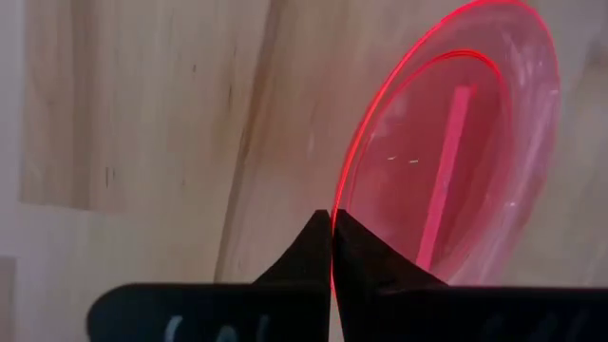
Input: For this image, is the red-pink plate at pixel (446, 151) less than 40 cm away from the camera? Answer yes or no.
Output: Yes
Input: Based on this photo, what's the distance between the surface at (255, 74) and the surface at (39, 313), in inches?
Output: 6.1 in
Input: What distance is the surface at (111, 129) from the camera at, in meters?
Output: 0.132 m
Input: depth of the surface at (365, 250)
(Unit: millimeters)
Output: 74 mm
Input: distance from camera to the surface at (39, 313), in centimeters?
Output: 14.7 cm
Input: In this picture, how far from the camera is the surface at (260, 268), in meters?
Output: 0.166 m
